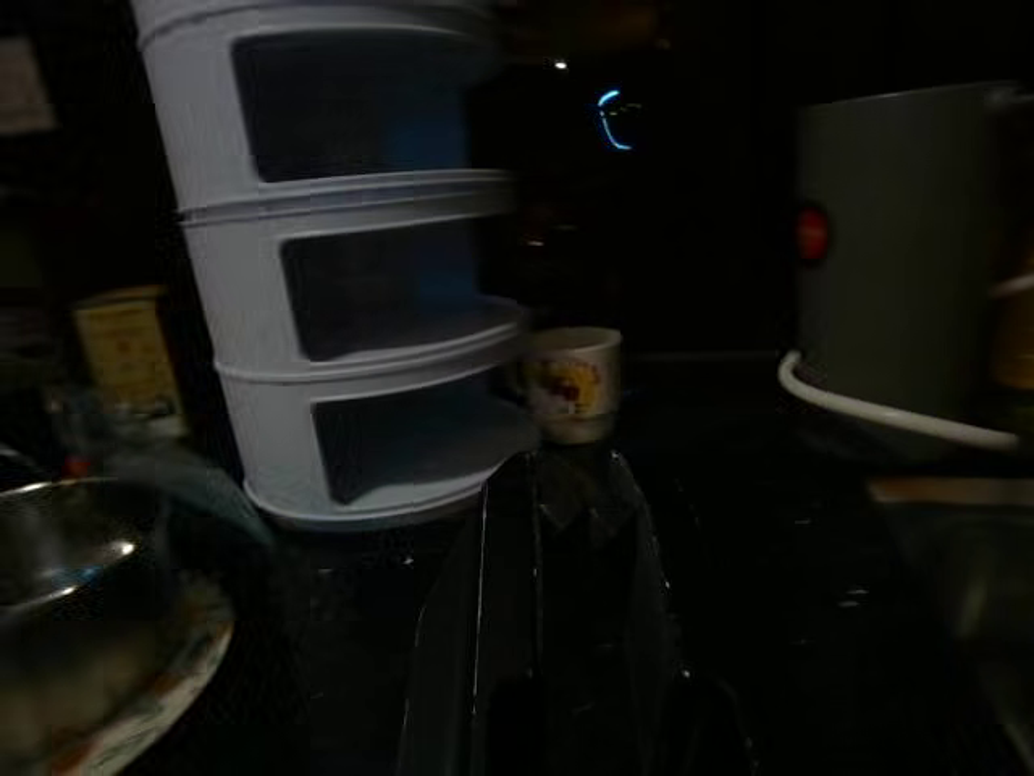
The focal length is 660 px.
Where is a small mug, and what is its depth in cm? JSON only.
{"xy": [569, 380], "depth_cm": 51.9}
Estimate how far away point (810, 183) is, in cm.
43.4
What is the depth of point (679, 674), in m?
0.06
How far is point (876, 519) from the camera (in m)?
0.39
